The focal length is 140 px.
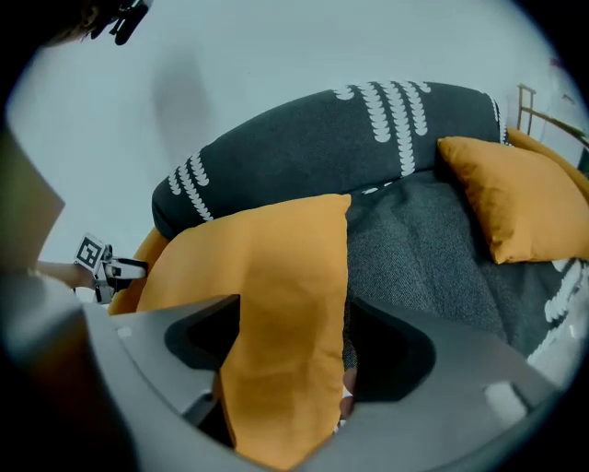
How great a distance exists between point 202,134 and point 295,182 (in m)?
0.342

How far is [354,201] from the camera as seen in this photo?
14.08 inches

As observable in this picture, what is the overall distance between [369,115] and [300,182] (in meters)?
0.252

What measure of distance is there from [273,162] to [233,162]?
0.116 metres

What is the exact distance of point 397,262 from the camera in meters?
0.187

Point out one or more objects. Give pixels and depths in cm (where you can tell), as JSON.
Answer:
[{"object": "dark seat", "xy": [415, 241], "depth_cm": 19.8}, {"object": "cushion", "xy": [275, 276]}]

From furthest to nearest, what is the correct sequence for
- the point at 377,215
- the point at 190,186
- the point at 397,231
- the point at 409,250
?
the point at 190,186
the point at 377,215
the point at 397,231
the point at 409,250

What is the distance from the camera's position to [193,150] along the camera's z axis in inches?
14.43

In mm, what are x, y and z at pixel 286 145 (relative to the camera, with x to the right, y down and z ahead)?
(-21, -218, 318)

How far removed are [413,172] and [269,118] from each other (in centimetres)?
42.9

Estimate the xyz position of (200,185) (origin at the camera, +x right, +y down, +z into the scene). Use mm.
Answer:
(-301, -146, 381)

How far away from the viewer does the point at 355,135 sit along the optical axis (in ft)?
0.952

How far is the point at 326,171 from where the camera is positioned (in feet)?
1.131

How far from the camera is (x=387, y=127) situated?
267mm

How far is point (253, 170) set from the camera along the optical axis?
354mm

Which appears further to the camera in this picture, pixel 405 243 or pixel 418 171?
pixel 418 171

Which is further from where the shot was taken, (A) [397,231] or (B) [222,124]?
(B) [222,124]

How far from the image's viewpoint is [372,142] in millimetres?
294
